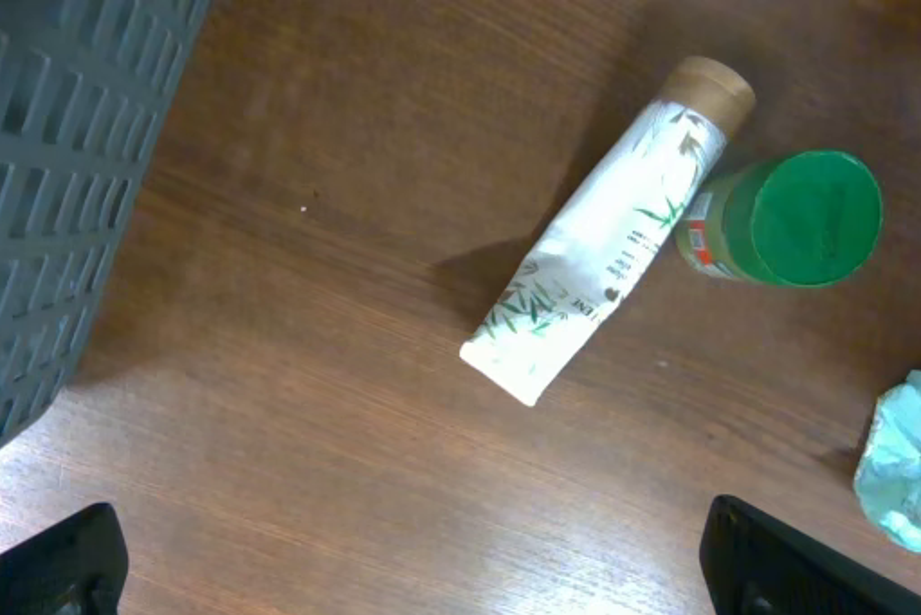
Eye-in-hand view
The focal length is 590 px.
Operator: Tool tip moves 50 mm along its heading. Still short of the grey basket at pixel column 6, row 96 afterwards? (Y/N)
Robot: Y.
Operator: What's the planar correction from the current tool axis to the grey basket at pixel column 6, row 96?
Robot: Left 12.5 cm, up 5.7 cm.
